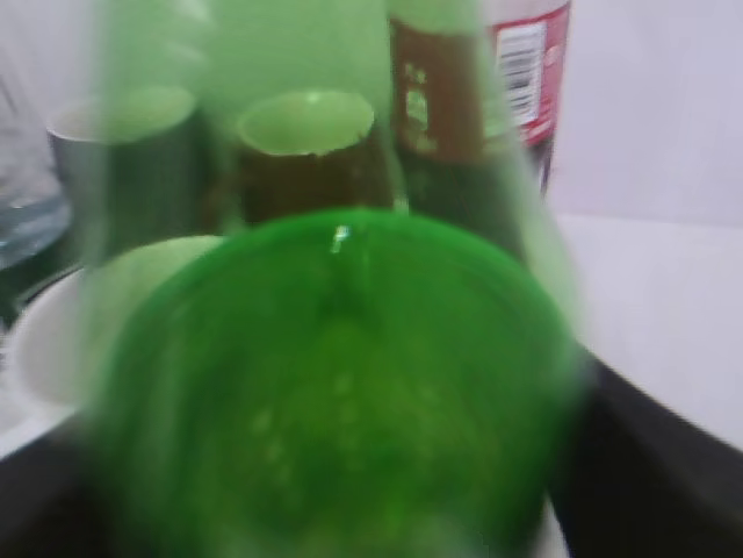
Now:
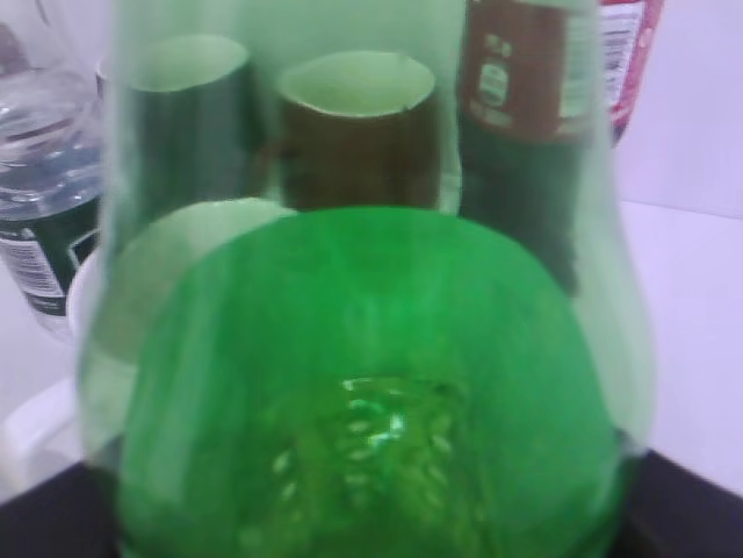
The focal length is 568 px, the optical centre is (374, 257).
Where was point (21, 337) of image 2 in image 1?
out of view
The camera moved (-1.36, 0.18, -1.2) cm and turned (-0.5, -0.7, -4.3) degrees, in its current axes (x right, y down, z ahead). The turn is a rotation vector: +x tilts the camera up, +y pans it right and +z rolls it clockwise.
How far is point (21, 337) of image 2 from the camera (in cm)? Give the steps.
Same point in image 1: out of view, so can't triangulate
Estimated depth ≈ 31.8 cm
